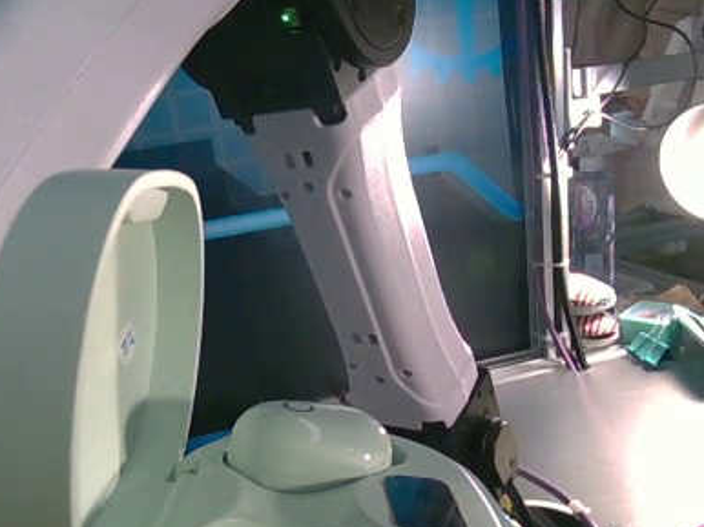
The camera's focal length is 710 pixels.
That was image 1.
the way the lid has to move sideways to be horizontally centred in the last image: right.
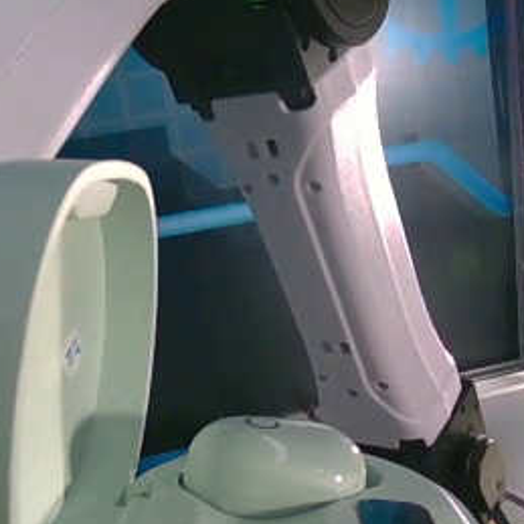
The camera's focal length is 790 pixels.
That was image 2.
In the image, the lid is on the left.
